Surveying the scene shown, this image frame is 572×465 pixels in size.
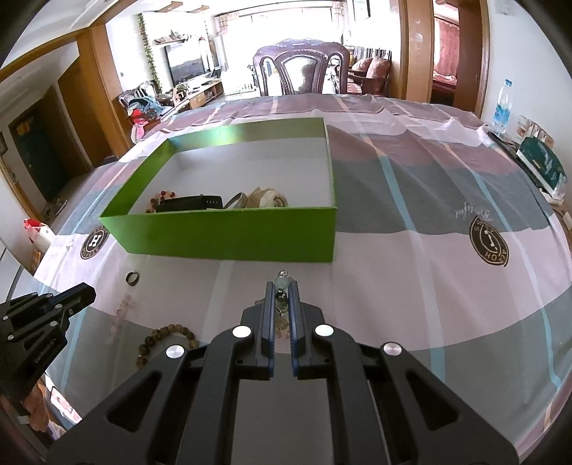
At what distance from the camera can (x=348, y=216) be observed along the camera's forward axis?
256 millimetres

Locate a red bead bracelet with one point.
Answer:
(163, 196)

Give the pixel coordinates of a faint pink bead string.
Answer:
(123, 308)

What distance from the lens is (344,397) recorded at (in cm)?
4.7

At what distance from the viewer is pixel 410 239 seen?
22.1 centimetres

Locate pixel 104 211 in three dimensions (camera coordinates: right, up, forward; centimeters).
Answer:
(-22.8, 2.7, 21.3)

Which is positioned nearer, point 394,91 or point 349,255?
point 349,255

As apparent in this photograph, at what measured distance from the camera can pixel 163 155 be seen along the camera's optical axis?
1.075ft

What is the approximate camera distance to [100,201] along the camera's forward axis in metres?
0.378

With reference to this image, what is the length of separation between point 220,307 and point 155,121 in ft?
10.373

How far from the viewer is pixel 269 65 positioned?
822mm

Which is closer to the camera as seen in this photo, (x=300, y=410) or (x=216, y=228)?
(x=300, y=410)

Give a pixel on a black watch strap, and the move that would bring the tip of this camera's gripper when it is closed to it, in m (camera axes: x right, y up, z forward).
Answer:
(193, 203), offset (-0.122, 0.076, 0.148)

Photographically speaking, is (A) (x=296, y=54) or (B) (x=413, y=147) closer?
(B) (x=413, y=147)

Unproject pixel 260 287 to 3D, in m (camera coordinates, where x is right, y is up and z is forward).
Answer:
(-0.022, -0.053, 0.209)

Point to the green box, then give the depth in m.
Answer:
(232,233), 0.195 m

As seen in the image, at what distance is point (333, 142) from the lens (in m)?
0.374

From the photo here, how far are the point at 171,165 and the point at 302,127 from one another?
243mm

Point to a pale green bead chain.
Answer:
[283, 279]

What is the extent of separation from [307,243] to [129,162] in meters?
0.578

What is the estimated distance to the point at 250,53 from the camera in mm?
4146

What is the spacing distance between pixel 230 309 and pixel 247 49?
6118 mm
